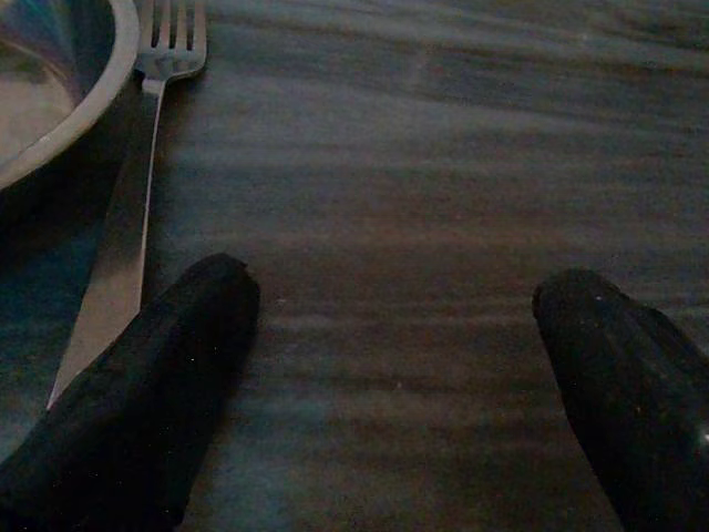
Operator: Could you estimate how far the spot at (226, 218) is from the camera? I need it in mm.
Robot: The spot at (226, 218) sits about 117 millimeters away.
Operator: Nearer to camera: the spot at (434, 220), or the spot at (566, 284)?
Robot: Looks like the spot at (566, 284).
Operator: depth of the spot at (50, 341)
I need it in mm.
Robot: It's roughly 90 millimeters from the lens.
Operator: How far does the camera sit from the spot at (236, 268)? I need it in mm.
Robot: Around 94 millimeters.
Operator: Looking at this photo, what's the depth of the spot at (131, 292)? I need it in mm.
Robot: I'd estimate 96 millimeters.
